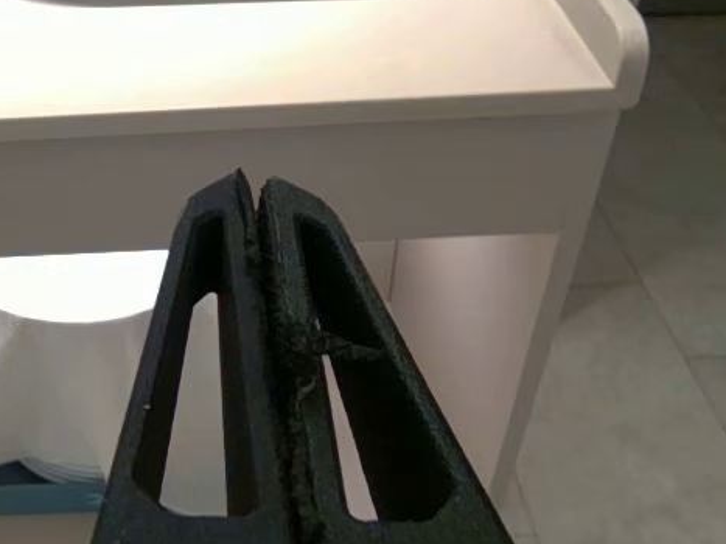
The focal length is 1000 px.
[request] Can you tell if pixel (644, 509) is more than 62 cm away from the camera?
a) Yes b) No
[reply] a)
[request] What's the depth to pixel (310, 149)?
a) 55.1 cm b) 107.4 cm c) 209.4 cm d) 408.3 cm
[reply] a)
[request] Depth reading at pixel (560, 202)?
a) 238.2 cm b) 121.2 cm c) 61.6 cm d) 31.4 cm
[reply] c)
